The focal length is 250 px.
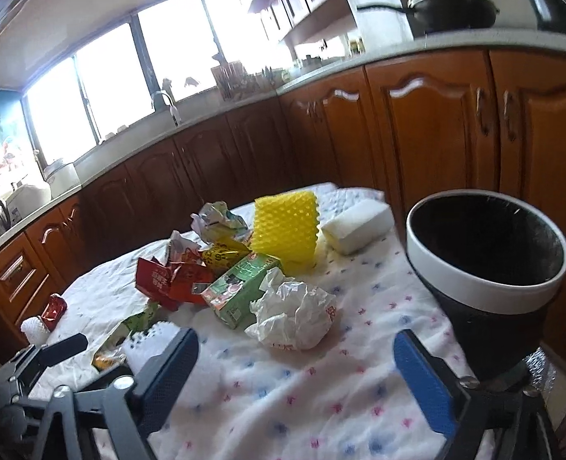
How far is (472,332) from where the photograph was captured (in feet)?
0.523

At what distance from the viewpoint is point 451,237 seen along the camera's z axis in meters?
0.294

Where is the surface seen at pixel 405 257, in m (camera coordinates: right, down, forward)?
(0.125, 0.026, 0.237)

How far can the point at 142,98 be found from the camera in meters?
1.746

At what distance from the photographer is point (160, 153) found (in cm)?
138.5

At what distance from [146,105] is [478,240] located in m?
2.371

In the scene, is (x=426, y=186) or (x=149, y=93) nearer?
(x=426, y=186)

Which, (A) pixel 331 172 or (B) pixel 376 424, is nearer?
(B) pixel 376 424

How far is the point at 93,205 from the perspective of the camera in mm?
1320

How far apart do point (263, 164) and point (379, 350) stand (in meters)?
1.553

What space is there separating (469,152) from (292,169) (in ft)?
4.201

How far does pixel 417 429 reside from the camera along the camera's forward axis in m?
0.101

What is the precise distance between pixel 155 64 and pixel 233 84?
32.10 inches

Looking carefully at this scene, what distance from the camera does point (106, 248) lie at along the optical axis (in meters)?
1.431

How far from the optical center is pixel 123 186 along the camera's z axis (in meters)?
1.362

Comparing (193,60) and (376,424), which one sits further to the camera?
(193,60)

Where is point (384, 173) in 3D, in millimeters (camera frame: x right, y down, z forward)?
(374, -220, 880)

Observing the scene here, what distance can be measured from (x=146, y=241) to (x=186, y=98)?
1.136 meters

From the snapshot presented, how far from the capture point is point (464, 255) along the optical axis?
29.9 centimetres

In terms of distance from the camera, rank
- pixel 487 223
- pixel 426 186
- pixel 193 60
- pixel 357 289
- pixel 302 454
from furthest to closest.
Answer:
pixel 193 60
pixel 426 186
pixel 487 223
pixel 357 289
pixel 302 454

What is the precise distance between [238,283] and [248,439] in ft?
0.508

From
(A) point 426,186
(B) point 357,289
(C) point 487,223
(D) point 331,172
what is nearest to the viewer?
(B) point 357,289

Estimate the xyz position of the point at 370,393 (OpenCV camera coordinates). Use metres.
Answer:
(0.059, 0.108, 0.136)
